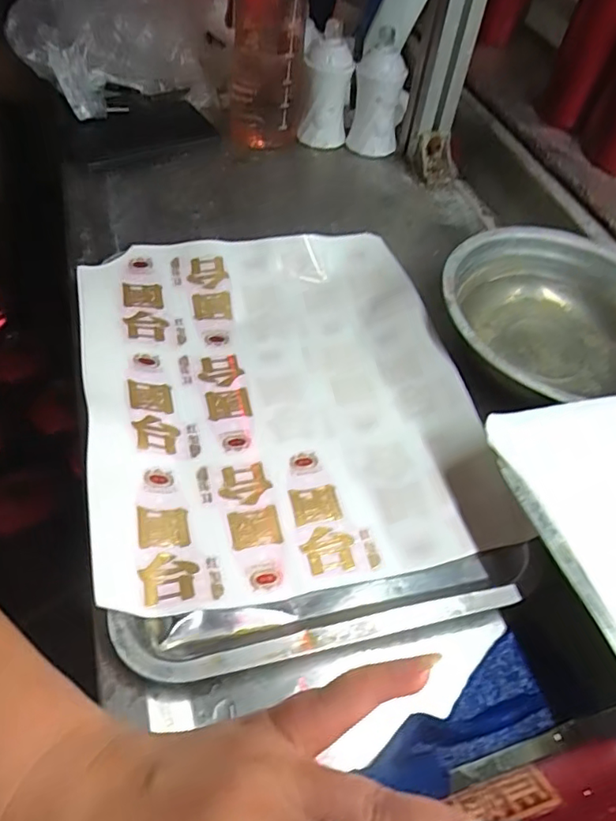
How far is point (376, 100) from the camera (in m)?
0.604
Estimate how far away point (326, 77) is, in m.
0.609
